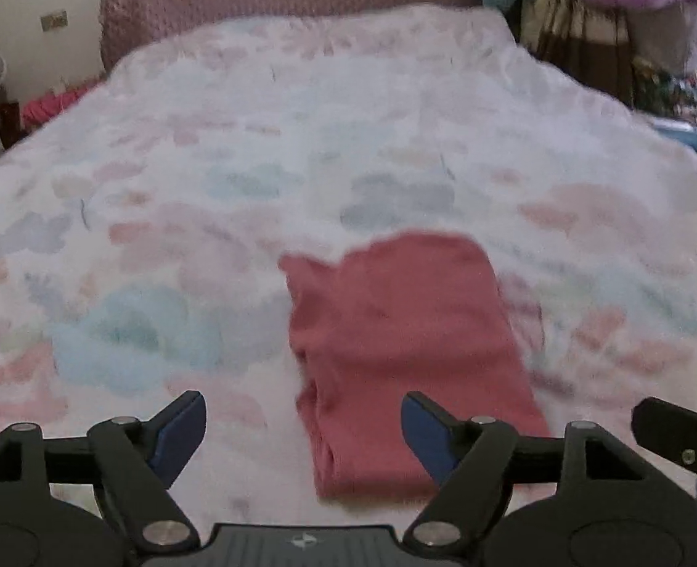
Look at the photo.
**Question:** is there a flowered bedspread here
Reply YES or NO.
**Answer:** YES

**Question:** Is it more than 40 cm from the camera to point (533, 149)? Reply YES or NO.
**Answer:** YES

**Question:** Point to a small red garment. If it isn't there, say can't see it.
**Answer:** (400, 347)

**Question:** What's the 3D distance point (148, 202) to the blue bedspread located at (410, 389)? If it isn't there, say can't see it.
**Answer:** can't see it

